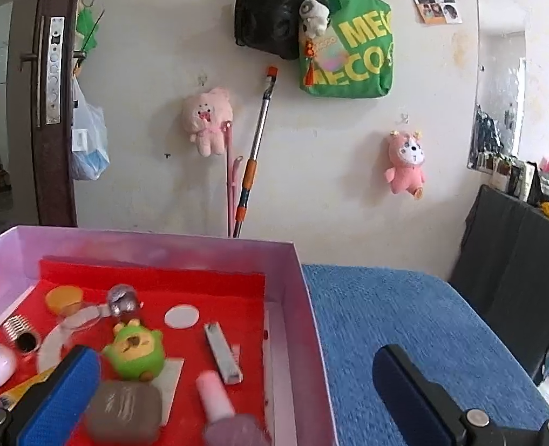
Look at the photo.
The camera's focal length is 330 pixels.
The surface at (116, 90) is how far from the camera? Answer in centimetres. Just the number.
111.6
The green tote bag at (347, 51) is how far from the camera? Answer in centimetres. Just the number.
93.8
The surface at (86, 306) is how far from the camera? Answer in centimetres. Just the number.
28.1
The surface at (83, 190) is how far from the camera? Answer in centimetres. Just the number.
124.5
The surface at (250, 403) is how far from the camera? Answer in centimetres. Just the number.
20.4
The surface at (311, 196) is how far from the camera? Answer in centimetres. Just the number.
125.1
